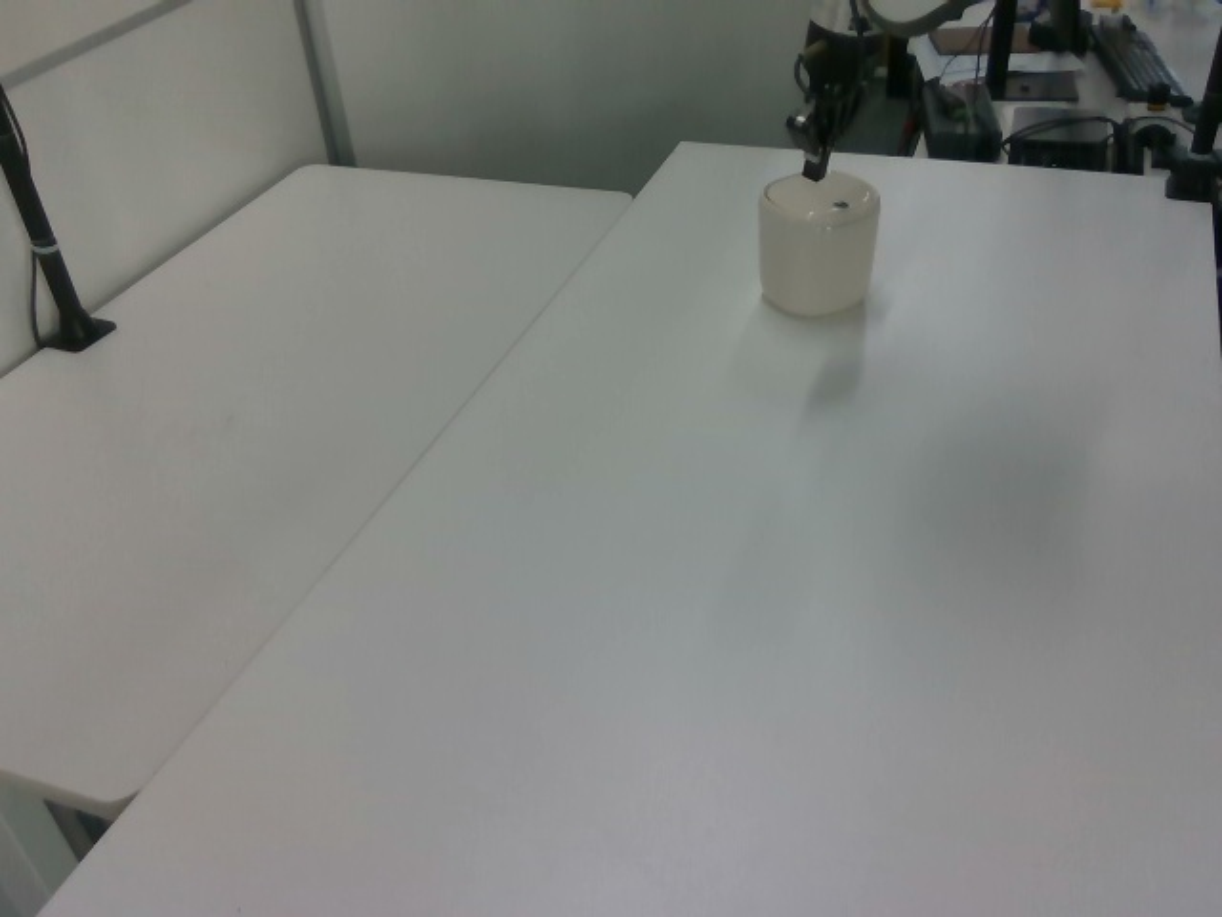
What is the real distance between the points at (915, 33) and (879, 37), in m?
0.156
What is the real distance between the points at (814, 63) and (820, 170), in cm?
13.2
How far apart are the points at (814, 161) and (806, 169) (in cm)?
1.4
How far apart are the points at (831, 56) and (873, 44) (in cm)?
4.1
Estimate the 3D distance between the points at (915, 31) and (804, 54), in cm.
19.1
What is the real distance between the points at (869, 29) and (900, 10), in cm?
14.1
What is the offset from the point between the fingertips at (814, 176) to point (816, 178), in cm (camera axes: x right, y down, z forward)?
0.0, 0.5, -1.1
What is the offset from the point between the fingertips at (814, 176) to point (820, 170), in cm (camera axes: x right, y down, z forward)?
0.3, -0.2, -1.9
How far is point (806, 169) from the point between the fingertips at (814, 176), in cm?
2.1
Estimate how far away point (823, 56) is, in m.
1.140
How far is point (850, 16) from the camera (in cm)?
109.7
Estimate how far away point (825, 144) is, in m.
1.224
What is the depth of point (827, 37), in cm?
114.5
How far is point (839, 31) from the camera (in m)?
1.110
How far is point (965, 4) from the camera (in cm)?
95.3
